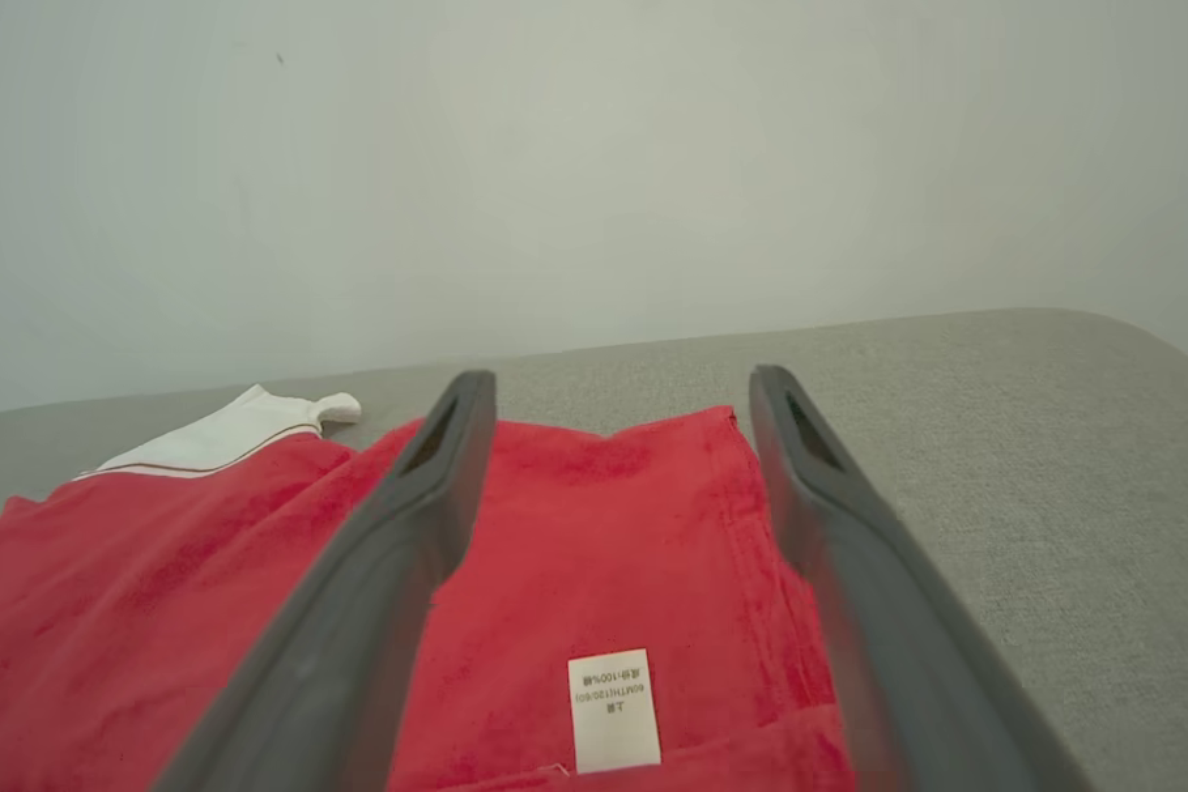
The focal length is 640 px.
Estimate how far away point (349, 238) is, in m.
0.63
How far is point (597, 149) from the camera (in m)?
0.58
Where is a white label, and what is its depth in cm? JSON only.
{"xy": [613, 715], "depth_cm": 20.5}
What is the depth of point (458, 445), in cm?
9.4
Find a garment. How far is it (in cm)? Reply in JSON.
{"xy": [45, 682], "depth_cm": 24.8}
